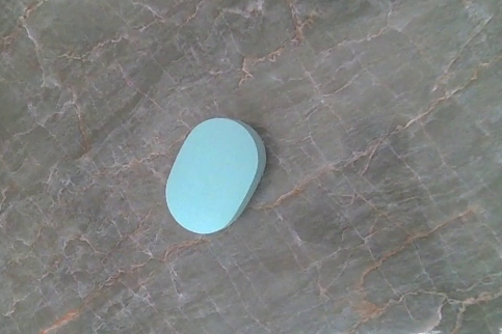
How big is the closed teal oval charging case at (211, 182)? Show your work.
Actual span: about 6.0 cm
Edges: (188, 229), (242, 121)
Span in the image = sqrt((242 - 188)^2 + (229 - 121)^2) = 121 px
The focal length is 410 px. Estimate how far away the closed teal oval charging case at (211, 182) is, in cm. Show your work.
Distance from the camera = focal length * actual span / span in the image = 410 * 6.0 / 121 = 20.3 cm
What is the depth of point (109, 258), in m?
0.258
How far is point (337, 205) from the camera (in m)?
0.202
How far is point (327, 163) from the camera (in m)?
0.201
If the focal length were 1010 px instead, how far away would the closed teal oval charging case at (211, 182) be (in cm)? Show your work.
Distance from the camera = focal length * actual span / span in the image = 1010 * 6.0 / 121 = 50.1 cm
